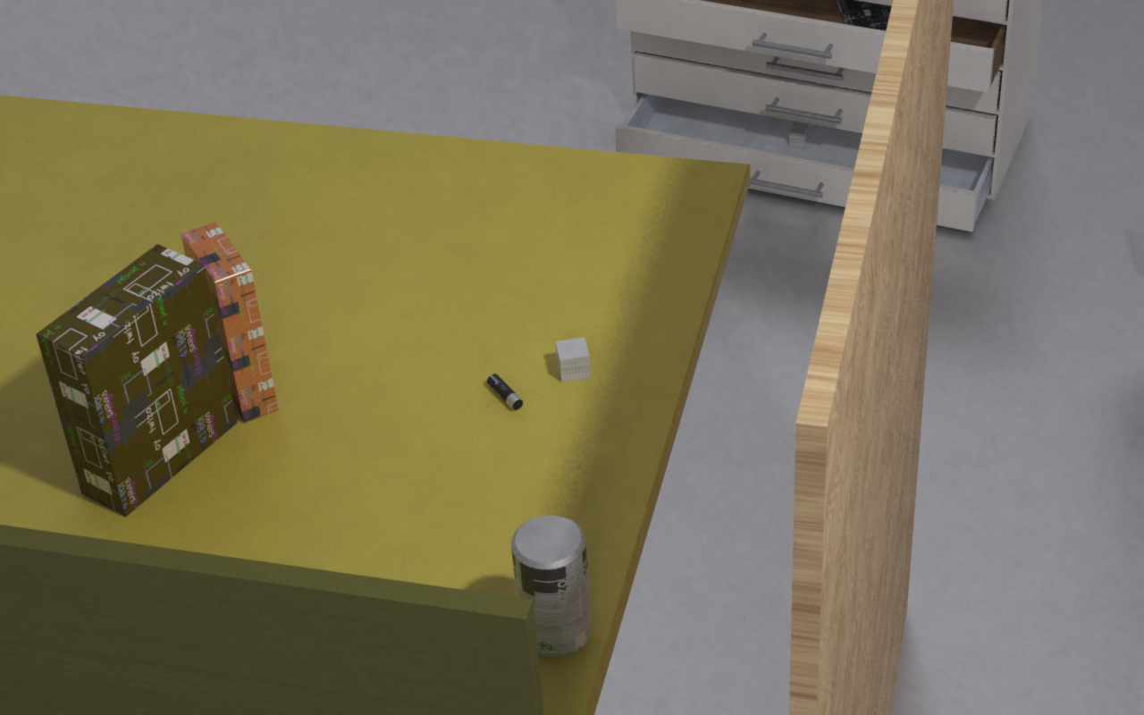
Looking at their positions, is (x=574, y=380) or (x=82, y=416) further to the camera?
(x=574, y=380)

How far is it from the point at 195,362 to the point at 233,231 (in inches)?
15.03

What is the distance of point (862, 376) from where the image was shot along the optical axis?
1556 mm

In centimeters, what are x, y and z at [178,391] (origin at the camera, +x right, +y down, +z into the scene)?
(-38.9, 3.4, 204.0)

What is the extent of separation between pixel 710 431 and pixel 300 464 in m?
1.202

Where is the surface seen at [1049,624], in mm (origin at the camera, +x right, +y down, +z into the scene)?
(659, 368, 2850)

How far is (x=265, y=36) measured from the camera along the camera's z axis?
13.605ft

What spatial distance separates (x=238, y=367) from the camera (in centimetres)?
209.2

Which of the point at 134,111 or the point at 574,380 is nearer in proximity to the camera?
the point at 574,380

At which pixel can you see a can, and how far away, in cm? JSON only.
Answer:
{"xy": [554, 582], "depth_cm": 180.5}

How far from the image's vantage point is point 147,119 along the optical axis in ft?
8.485

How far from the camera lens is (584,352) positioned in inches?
84.58

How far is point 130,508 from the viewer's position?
2.041 meters

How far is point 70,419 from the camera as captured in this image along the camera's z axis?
1.992 meters

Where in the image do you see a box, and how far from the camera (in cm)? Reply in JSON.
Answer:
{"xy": [138, 378], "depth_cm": 198.3}

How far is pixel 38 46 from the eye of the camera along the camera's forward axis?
163.95 inches

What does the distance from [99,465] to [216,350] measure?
0.163m

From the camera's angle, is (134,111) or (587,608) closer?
(587,608)

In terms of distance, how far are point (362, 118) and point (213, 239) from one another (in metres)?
1.861
